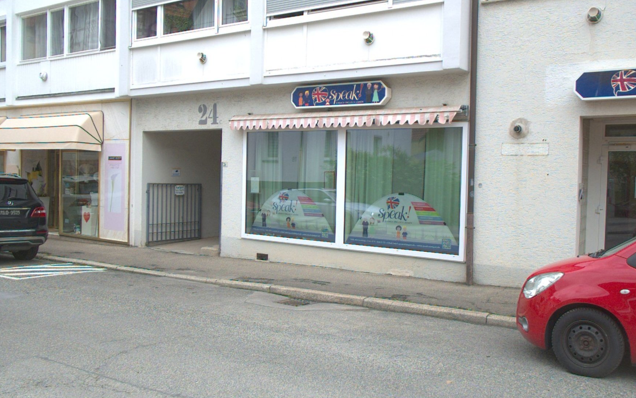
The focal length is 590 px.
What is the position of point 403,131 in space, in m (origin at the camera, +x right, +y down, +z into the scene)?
(1.46, -1.11, 10.13)

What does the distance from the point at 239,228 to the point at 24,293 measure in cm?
445

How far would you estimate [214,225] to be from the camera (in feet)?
52.7

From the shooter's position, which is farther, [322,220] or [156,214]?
[156,214]

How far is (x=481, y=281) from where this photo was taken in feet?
31.0

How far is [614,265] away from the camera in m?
5.18

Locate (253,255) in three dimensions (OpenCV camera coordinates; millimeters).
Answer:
(-1325, 1111, 12108)

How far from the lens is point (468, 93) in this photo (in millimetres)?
9543

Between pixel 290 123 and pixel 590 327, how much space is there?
7083 mm

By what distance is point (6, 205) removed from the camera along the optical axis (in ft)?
38.1

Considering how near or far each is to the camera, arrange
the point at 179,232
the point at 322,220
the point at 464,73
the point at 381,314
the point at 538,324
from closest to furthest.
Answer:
the point at 538,324 → the point at 381,314 → the point at 464,73 → the point at 322,220 → the point at 179,232

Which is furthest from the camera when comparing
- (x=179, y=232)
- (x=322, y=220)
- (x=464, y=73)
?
(x=179, y=232)

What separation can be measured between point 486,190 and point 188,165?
8358 millimetres

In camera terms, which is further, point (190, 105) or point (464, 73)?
point (190, 105)

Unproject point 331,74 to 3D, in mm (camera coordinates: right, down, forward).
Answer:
(235, -2107, 10513)

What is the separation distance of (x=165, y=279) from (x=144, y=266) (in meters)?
1.18

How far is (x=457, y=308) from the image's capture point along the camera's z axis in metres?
7.90

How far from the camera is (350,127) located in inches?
414

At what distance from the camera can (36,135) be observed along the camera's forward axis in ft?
49.7

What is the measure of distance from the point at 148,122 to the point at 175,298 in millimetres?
6243

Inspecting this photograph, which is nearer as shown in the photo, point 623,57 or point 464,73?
point 623,57

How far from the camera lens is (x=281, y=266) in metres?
11.5

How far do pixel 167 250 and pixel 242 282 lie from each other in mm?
4476
